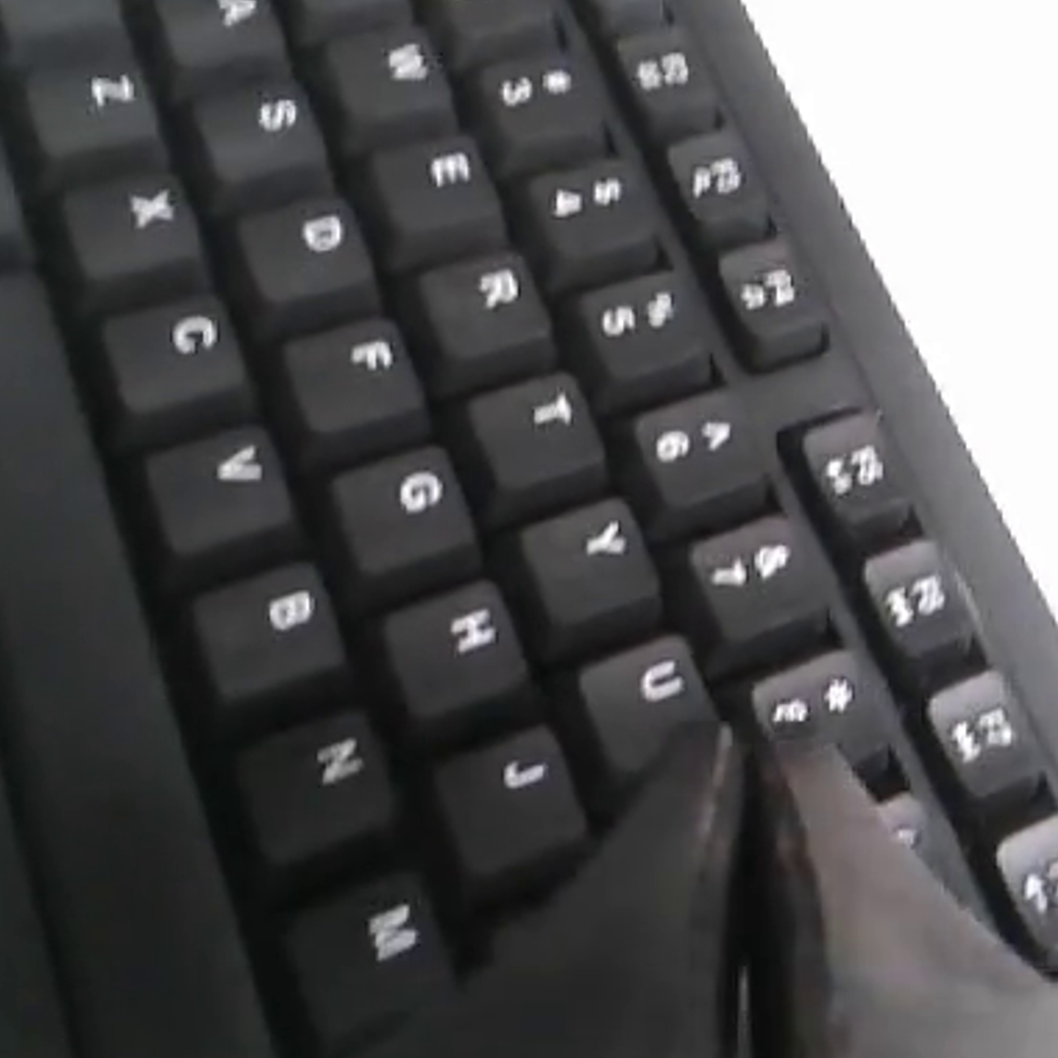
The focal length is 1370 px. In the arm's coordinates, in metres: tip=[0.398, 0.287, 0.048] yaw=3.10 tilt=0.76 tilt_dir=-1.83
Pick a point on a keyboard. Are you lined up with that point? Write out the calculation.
Keyboard: at (388, 396)
Spot straight below the gripper: (661, 932)
Gap right in the image ≈ -0.037 m
Gap up in the image ≈ 0.065 m
Image right, in the arm's axes = (cos(yaw), sin(yaw)) = (cos(3.10), sin(3.10)) = (-0.999, 0.042)
Image up, in the arm's axes = (-sin(yaw), cos(yaw)) = (-0.042, -0.999)
Move = gap right × image right + gap up × image up = -0.037 × (-0.999, 0.042) + 0.065 × (-0.042, -0.999) = (0.034, -0.066) m
Target = tip + move = (0.398, 0.287) + (0.034, -0.066) = (0.432, 0.221) m
Length of the move = √(0.034² + (-0.066)²) = 0.074 m
Lined up (within 0.02 m)? 0.074 ≥ 0.02, so no
